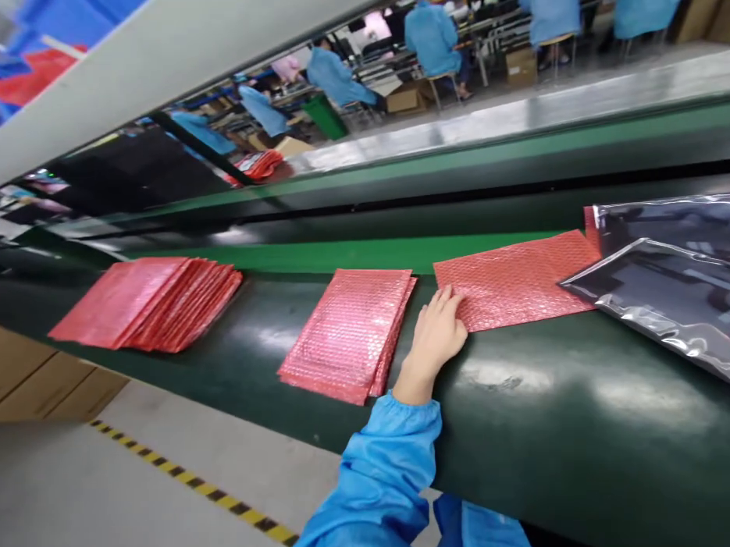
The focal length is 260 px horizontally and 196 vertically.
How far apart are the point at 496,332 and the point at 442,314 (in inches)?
3.63

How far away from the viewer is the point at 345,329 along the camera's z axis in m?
0.490

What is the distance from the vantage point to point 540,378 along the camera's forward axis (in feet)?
0.968

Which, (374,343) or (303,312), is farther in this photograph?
(303,312)

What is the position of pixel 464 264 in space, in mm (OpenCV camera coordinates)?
(188, -23, 465)

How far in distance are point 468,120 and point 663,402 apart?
1.143 meters

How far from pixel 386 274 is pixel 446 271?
0.118 metres

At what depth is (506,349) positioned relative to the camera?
1.114 feet

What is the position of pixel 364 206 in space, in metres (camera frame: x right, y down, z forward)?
(0.004, -0.391, 1.187)

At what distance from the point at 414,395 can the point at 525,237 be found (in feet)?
5.970

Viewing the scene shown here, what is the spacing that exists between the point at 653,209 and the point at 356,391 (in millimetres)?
648

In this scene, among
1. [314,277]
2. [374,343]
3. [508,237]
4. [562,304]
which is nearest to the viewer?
[562,304]

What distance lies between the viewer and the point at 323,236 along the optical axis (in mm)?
1808

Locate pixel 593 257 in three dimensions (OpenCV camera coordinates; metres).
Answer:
(0.368, -0.036, 0.342)

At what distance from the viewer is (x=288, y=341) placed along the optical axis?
0.621 meters

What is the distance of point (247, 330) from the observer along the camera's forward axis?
2.361 feet

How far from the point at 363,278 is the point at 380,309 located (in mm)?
102

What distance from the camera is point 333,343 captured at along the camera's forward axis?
487 mm

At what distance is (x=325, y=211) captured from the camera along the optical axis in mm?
1380

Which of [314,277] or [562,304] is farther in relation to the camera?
[314,277]

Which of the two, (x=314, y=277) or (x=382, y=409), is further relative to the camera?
(x=314, y=277)

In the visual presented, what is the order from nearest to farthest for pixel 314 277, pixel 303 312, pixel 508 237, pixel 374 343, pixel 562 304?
pixel 562 304 → pixel 374 343 → pixel 303 312 → pixel 314 277 → pixel 508 237

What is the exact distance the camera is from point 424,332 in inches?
14.98
